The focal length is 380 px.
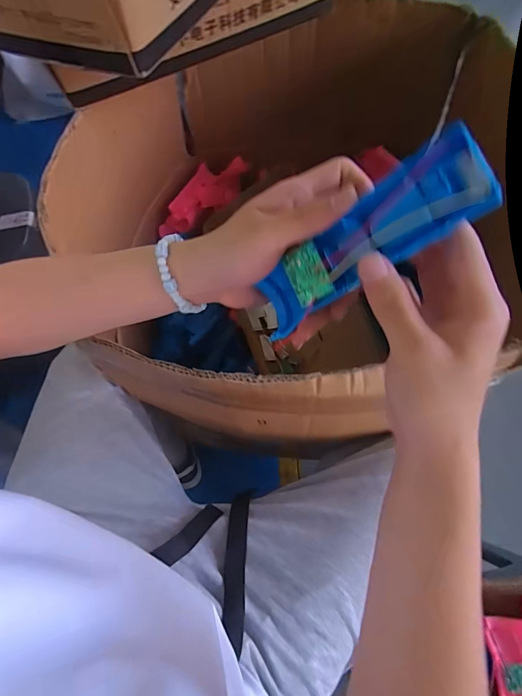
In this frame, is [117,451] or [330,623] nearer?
[330,623]

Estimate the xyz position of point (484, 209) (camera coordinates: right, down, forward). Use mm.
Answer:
(111, -68, 188)

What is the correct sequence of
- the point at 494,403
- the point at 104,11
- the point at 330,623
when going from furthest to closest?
the point at 494,403, the point at 330,623, the point at 104,11

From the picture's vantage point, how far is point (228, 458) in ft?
3.389

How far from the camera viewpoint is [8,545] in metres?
0.248

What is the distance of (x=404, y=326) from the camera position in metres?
0.201

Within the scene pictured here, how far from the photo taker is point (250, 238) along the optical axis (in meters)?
0.233

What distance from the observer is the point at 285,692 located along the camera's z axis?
36.3 centimetres

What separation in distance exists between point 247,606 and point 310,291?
34.9 cm

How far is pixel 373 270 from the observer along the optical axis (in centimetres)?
20.6

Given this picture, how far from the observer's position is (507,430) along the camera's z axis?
82.4 cm

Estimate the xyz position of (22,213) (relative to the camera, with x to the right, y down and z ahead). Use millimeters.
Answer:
(-529, -297, 838)

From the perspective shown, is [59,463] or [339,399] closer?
[339,399]

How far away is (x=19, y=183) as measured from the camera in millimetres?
870

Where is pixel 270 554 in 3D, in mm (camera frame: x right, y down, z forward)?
(11, 241, 441)

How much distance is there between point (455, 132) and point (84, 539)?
0.371 meters

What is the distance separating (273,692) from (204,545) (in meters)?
0.151

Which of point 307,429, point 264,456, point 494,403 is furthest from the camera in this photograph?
point 264,456

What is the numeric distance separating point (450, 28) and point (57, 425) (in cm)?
83.9

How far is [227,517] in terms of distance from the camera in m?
0.491

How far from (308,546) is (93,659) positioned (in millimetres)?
261

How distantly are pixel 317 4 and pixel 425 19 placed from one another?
0.584 ft
